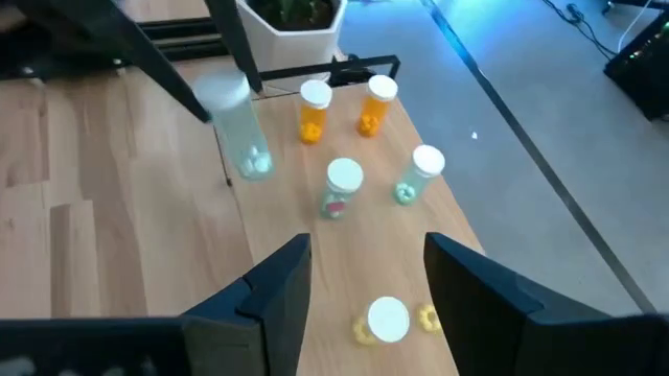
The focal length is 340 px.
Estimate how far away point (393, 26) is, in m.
2.132
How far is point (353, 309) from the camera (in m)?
0.263
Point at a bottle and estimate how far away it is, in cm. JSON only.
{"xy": [222, 89], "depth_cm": 16.5}
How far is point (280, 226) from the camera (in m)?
0.285
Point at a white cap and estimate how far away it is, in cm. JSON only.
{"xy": [315, 89], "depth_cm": 28.4}
